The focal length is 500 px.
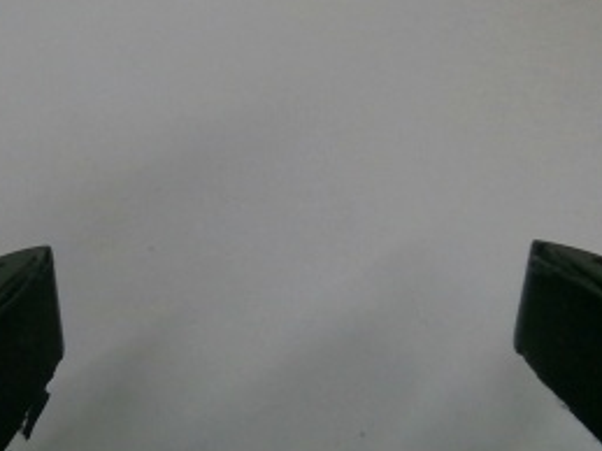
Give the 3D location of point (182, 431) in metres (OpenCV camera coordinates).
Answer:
(-0.026, 0.046, 0.108)

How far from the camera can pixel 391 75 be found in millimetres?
177

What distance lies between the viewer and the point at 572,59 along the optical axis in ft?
0.630

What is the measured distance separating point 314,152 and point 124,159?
5.7cm

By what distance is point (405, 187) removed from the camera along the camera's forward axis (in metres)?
0.151

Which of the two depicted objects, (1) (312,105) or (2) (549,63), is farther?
(2) (549,63)

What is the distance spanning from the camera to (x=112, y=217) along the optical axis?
134 millimetres

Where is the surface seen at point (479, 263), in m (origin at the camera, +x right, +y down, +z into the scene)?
(0.047, 0.010, 0.141)

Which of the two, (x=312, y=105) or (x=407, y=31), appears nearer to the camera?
(x=312, y=105)

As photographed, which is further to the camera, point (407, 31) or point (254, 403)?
point (407, 31)

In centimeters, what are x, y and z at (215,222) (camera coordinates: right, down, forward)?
(-2.4, -0.1, 13.7)

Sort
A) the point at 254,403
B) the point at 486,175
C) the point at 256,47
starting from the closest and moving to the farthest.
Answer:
the point at 254,403, the point at 486,175, the point at 256,47

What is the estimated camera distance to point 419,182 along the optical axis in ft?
0.500

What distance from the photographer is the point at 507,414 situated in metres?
0.120

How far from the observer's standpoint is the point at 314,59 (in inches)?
7.01

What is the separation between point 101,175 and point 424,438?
109 millimetres

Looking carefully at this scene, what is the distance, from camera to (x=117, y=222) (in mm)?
134

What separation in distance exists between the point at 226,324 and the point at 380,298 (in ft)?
0.130

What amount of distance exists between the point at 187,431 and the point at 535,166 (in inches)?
4.94

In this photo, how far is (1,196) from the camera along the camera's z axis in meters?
0.135

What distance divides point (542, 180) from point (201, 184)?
0.329ft

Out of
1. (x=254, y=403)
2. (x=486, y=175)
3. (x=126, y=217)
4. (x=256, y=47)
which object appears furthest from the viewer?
(x=256, y=47)

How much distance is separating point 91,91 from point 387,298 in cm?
11.4
